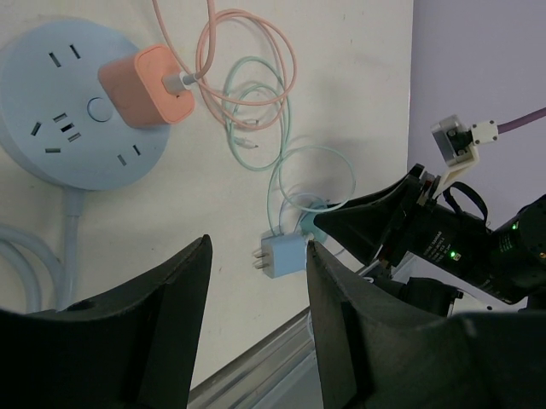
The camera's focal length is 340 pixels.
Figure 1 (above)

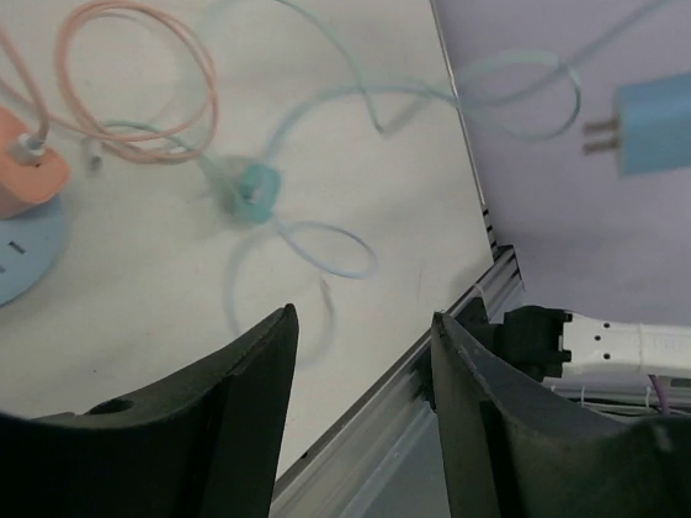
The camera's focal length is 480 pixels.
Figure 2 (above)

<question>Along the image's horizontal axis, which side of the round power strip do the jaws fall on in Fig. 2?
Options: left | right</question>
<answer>right</answer>
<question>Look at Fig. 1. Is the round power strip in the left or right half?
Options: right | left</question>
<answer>left</answer>
